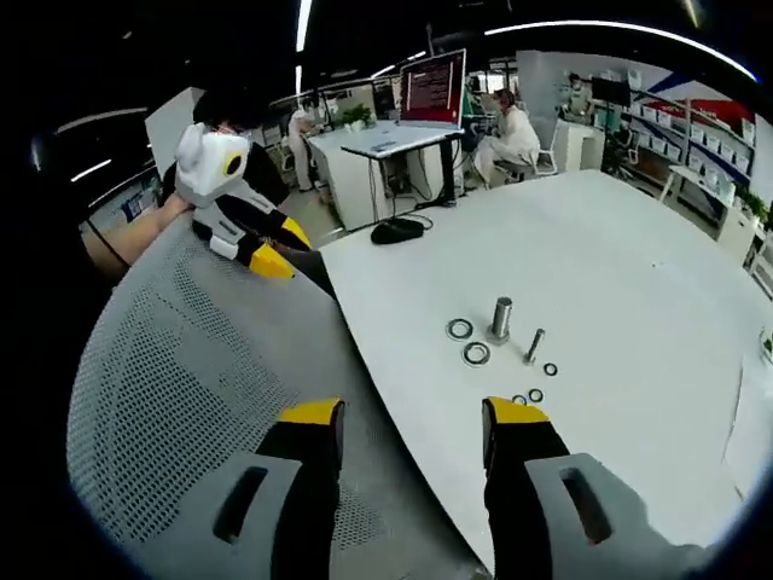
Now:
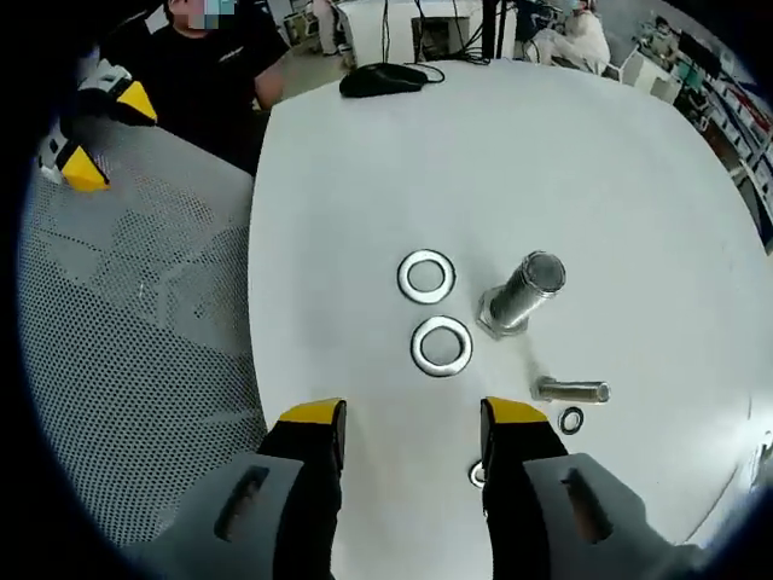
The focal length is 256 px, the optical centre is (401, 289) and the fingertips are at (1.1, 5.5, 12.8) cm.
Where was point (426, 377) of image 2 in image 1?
[474, 366]
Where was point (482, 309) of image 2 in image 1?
[488, 333]
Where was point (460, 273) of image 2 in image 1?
[474, 324]
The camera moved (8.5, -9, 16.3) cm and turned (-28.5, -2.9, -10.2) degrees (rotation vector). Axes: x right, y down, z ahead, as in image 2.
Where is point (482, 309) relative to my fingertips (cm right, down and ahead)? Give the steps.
Same point in image 1: (488, 333)
Lens distortion: small
Corrected for the turn = (488, 333) rotated by (28.5, 2.9, 10.2) degrees = (507, 220)
Shift in y = 220 - 309 = -89 px
Pixels from centre = 220 - 289 = -69 px
Depth = (focal length · move down - pixels from centre · move ahead) / shift = (256 · (-9) - (-69) · 16.3) / (-89) = (-2304 - (-1124.7)) / (-89) = -1179.3 / (-89) = 13.3 cm
Right of the camera ≈ 4.4 cm
Down from the camera ≈ 1.1 cm
From the fingertips = (right, down, depth) - fingertips = (4.4, 1.1, 13.3) - (1.1, 5.5, 12.8) = (3.3, -4.4, 0.5) cm
Between the fingers? no
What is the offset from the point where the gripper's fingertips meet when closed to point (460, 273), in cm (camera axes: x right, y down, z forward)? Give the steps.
Same point in image 1: (474, 324)
Lens distortion: too large to triangulate
Depth ≈ 16.1 cm
Right of the camera = (x - centre x) · depth / focal length = (460 - 401) · 16.1 / 256 = 3.7 cm
Down from the camera = (y - centre y) · depth / focal length = (273 - 289) · 16.1 / 256 = -1.0 cm
From the fingertips = (right, down, depth) - fingertips = (3.7, -1.0, 16.1) - (1.1, 5.5, 12.8) = (2.6, -6.5, 3.3) cm
Between the fingers? no
